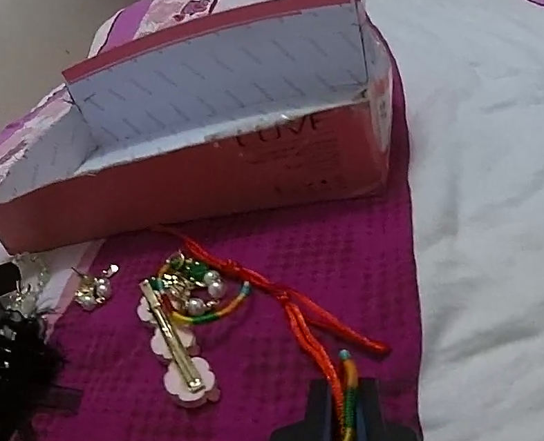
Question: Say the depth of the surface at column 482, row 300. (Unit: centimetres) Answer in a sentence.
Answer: From the viewpoint of this photo, the surface at column 482, row 300 is 13 centimetres away.

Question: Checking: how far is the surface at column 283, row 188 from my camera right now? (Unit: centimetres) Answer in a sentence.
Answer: The distance between the lens and the surface at column 283, row 188 is 21 centimetres.

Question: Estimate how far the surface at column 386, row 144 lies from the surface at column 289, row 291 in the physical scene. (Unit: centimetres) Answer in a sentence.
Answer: The surface at column 289, row 291 and the surface at column 386, row 144 are 10 centimetres apart.

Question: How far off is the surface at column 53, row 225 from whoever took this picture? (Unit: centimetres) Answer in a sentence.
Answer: Relative to the camera, the surface at column 53, row 225 sits at a depth of 25 centimetres.

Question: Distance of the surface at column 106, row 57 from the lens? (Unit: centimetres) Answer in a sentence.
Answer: The distance between the lens and the surface at column 106, row 57 is 34 centimetres.

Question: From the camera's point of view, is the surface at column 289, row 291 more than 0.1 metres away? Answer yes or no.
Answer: Yes.

